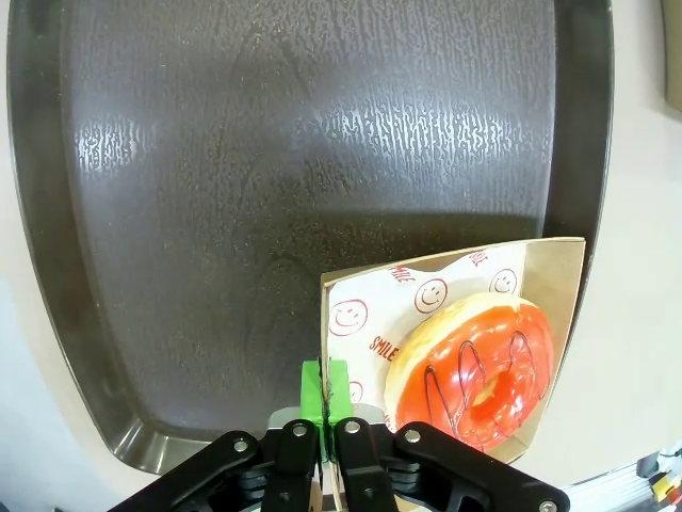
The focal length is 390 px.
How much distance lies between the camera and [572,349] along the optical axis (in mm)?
227

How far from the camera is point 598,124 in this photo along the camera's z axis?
14.3cm

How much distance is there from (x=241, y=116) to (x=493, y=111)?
119 mm

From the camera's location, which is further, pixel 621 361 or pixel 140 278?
pixel 621 361

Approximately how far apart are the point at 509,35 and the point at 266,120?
124mm

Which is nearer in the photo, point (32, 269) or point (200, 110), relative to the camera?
point (200, 110)

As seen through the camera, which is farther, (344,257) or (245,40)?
(344,257)

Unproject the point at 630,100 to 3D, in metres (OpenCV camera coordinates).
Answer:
(0.173, -0.095, 0.164)

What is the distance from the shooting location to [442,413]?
0.165 m

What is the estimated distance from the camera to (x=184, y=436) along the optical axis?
9.43 inches

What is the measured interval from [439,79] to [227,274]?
0.141 m

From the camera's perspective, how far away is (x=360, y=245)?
19.0 cm

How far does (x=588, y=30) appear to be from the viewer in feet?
0.434

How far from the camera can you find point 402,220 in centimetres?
18.5

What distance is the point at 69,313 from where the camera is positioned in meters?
0.183

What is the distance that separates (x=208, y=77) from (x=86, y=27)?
7.7cm

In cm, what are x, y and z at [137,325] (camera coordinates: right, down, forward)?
(-11.4, 3.6, 20.4)

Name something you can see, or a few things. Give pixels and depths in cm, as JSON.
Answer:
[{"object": "brown cardboard box", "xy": [562, 282], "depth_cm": 17.1}]
